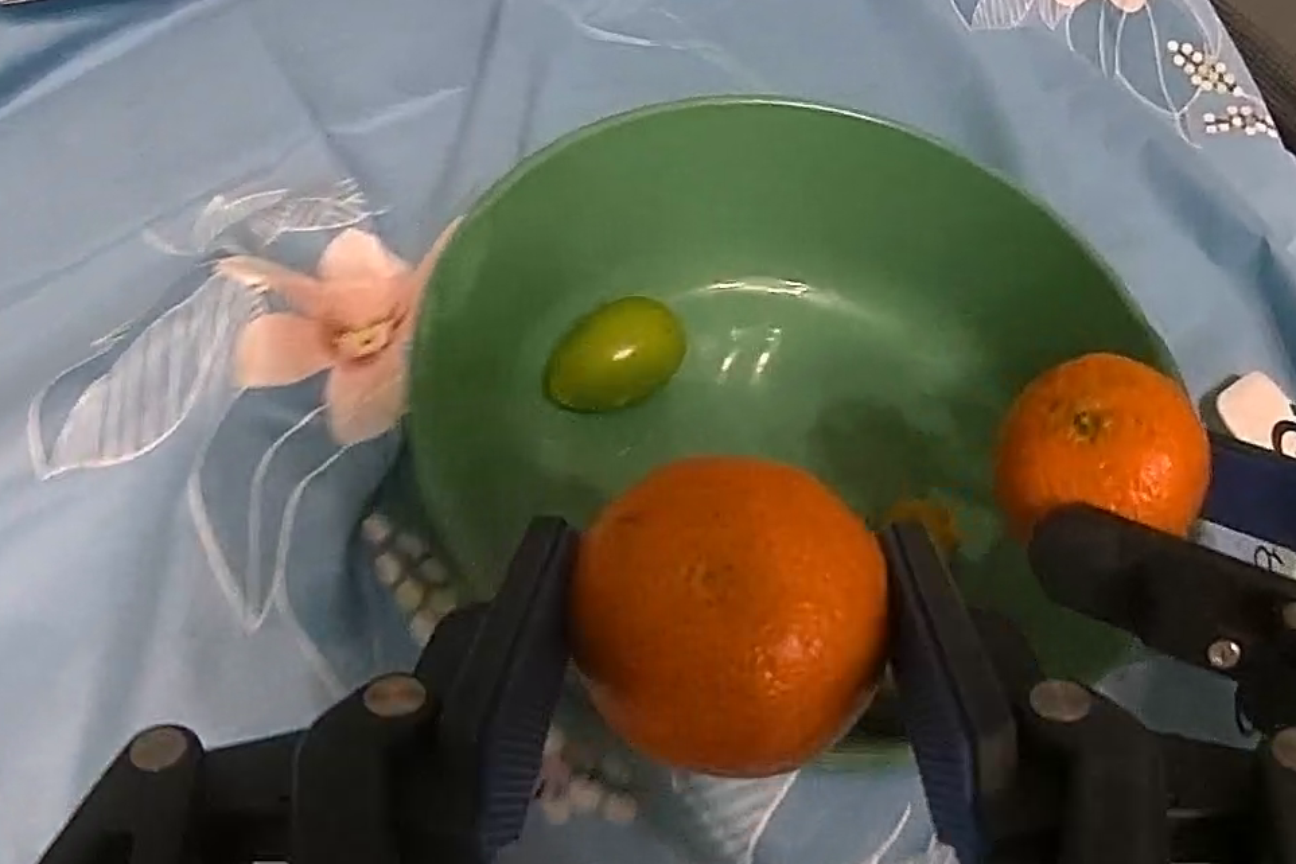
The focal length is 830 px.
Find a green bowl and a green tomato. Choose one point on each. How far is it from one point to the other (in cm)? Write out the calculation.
Green bowl: pixel (778, 209), depth ≈ 28.7 cm
Green tomato: pixel (617, 354), depth ≈ 25.4 cm
Difference in the image plane ≈ 7.2 cm
Depth difference = 28.7 − 25.4 = 3.3 cm
Distance = √(difference in the image plane² + depth difference²) = √(7.2² + 3.3²) = 7.9 cm
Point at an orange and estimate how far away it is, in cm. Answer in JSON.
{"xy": [731, 613], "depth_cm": 9.3}
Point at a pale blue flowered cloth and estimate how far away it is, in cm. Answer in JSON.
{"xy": [65, 128], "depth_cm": 30.6}
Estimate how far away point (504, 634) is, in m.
0.087
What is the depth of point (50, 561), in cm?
18.4
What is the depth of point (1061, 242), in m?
0.251
